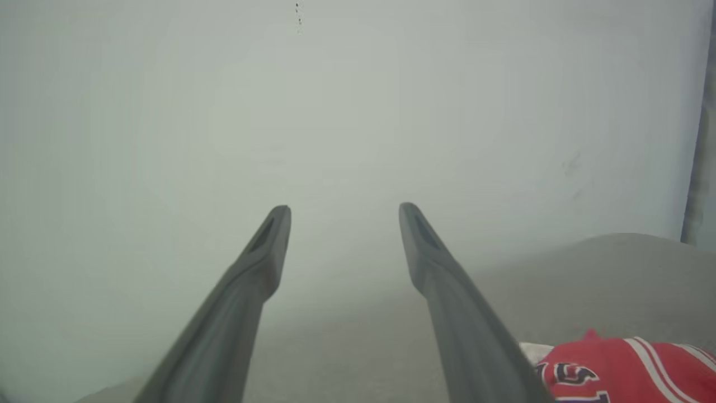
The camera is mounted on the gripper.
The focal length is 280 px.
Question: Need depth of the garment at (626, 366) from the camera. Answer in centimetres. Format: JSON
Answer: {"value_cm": 20.0}

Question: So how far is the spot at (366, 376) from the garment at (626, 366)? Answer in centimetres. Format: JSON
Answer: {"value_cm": 24.3}

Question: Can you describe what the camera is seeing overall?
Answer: Two grey gripper fingers reach up from the bottom of the view toward a plain, pale wall-like surface. Below it is a greyish surface, and a piece of red fabric with white stripes and dark lettering sits in the lower right corner.

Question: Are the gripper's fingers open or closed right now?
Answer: The gripper's fingers are open, with a clear gap between them.

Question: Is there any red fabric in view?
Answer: Yes, at the lower right.

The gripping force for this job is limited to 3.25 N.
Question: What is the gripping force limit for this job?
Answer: 3.25 N

